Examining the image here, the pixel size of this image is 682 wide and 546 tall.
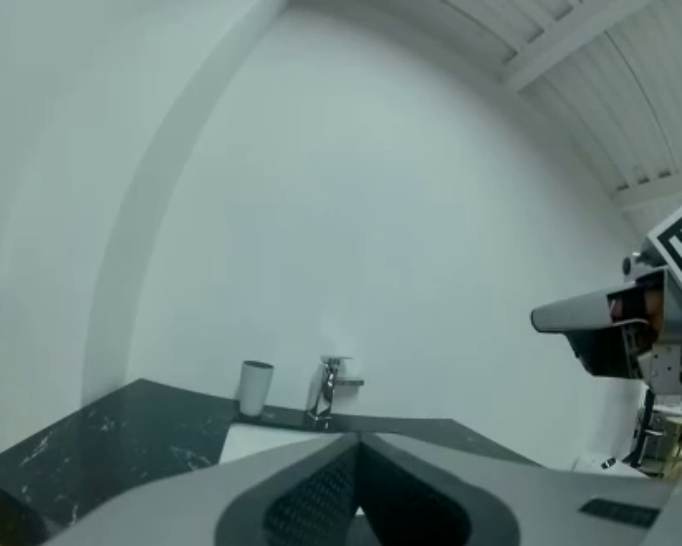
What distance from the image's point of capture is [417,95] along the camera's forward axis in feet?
3.20

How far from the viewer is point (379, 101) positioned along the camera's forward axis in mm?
907

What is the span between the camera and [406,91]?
959mm

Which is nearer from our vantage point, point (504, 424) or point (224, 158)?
point (224, 158)

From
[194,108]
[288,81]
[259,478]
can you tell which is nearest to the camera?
[259,478]

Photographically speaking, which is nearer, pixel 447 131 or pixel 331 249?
pixel 331 249

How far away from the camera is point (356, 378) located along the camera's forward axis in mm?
705

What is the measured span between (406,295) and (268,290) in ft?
1.42

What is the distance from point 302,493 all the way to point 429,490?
38mm

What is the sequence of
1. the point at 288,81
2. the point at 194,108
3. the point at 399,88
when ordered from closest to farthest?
the point at 194,108
the point at 288,81
the point at 399,88

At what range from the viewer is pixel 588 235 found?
4.146ft

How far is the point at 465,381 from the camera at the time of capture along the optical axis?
81.5cm

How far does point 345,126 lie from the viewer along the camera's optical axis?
842 mm

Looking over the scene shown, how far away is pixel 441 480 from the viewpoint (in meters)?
0.05

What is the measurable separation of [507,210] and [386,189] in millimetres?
627

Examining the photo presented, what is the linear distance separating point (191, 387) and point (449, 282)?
89.4 cm

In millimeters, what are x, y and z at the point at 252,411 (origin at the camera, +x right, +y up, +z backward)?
(-220, -327, -531)

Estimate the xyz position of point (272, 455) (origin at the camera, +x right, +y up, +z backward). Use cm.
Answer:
(-2.6, -6.5, -7.5)

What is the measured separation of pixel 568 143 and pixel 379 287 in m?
2.02

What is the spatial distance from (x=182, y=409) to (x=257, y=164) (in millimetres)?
696

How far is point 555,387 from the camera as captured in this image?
0.97 metres

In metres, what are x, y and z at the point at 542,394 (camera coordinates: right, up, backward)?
(1.013, -0.586, -0.934)

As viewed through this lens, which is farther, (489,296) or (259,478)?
(489,296)
